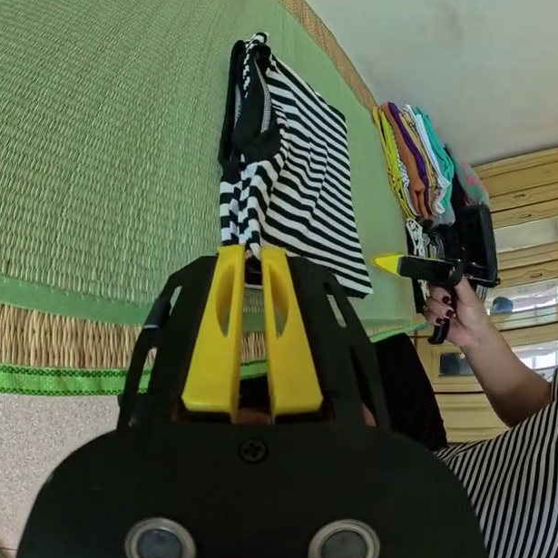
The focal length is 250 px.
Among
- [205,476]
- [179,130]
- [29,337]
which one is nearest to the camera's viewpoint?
[205,476]

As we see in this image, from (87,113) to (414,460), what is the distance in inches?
10.08

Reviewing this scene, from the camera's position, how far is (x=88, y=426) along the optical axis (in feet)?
1.760

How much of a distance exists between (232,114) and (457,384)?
211.5 cm

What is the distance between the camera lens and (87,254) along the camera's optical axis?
13.5 centimetres

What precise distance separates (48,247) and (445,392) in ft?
7.238

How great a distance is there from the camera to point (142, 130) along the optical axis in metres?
0.171

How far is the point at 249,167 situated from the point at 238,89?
0.125 meters

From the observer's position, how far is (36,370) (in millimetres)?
101

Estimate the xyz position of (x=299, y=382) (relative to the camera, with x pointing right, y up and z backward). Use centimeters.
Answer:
(0.6, -3.0, -7.1)

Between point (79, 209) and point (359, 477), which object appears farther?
point (79, 209)

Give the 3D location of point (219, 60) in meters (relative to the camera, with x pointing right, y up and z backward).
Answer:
(-0.072, 0.285, -0.251)

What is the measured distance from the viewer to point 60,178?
0.391 feet

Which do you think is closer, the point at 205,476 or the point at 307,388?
the point at 205,476

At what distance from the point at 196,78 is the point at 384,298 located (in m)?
0.595

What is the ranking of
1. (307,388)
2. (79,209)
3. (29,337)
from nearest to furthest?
(307,388) < (29,337) < (79,209)

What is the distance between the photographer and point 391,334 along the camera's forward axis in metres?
0.619

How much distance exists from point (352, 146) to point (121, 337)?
67.1cm

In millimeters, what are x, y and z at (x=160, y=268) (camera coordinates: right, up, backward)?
(-88, 7, -177)

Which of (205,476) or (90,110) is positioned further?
(90,110)

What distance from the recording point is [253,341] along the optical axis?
239 mm

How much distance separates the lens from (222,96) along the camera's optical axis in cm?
25.0

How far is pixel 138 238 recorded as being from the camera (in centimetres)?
16.6
